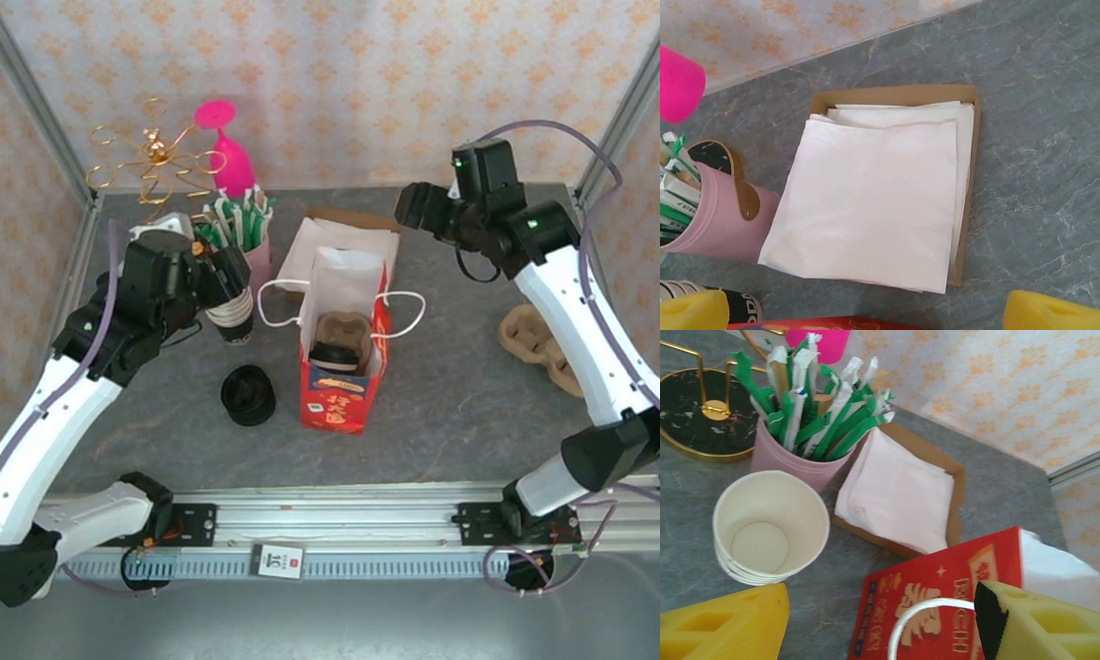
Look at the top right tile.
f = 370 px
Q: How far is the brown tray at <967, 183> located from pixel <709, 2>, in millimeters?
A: ~433 mm.
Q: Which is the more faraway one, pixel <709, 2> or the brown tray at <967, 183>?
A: Pixel <709, 2>.
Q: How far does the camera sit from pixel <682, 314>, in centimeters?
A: ~7.4 cm.
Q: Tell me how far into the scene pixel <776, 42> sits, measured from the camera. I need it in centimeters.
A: ~58.8 cm.
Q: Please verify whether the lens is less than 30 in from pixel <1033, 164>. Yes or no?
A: Yes.
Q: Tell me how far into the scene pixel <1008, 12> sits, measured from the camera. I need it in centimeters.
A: ~47.8 cm.
